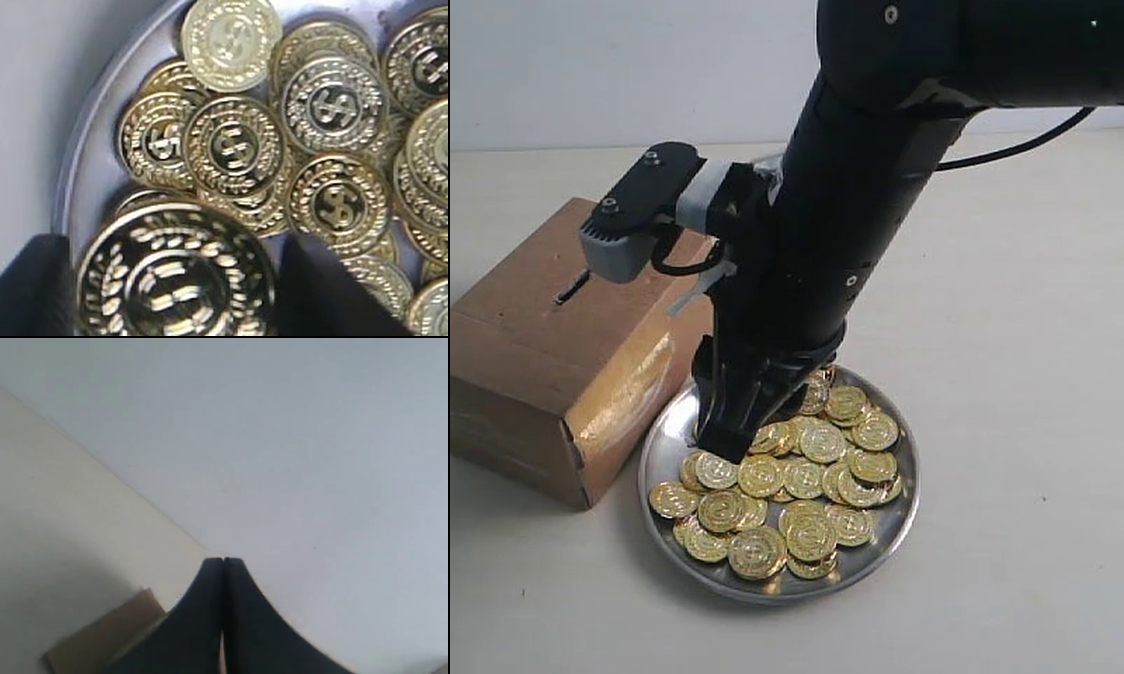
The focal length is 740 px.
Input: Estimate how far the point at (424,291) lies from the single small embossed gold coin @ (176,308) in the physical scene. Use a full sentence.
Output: The single small embossed gold coin @ (176,308) and the point at (424,291) sit about 14.2 cm from each other.
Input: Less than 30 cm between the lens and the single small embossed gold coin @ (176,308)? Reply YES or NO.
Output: YES.
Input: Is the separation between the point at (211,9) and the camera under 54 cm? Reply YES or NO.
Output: YES.
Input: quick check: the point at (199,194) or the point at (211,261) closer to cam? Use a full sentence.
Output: Of the point at (199,194) and the point at (211,261), the lower depth value goes to the point at (211,261).
